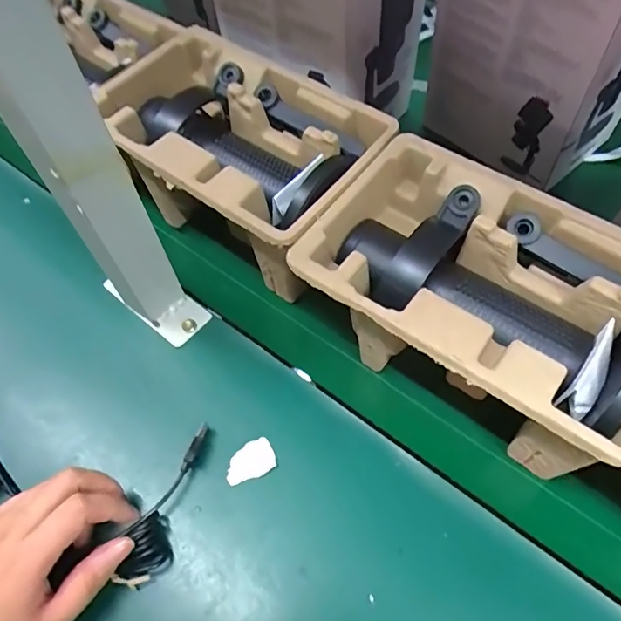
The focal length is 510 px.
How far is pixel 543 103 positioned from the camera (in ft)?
1.378

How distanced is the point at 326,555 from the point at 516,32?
0.407m

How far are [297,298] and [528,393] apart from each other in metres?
0.215

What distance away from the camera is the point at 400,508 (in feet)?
1.122

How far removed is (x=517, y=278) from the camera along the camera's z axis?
1.141ft

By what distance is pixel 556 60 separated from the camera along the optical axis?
38.8 centimetres

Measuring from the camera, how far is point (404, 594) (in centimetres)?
31.8

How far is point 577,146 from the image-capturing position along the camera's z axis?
0.460 meters

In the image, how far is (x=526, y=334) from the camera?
32.2 centimetres

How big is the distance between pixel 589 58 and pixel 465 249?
170 millimetres

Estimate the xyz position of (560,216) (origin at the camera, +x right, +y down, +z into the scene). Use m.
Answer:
(0.167, -0.063, 0.341)

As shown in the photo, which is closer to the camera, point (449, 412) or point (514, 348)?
point (514, 348)

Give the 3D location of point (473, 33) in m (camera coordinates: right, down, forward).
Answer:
(0.134, -0.229, 0.421)

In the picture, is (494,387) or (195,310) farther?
(195,310)

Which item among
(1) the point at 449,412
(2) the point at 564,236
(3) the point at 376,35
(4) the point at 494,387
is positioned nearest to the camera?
(4) the point at 494,387

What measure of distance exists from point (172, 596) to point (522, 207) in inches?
13.49

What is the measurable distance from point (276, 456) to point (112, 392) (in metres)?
0.156

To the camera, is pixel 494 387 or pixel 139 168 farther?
pixel 139 168

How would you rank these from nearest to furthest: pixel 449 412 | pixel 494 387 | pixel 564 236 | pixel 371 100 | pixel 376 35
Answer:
pixel 494 387 < pixel 564 236 < pixel 449 412 < pixel 376 35 < pixel 371 100

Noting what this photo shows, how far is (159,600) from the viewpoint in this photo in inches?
12.55

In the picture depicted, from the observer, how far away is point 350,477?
1.147 ft

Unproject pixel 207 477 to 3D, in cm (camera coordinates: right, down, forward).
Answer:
(-7.4, 11.9, 36.3)

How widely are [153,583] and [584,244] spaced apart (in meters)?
0.357
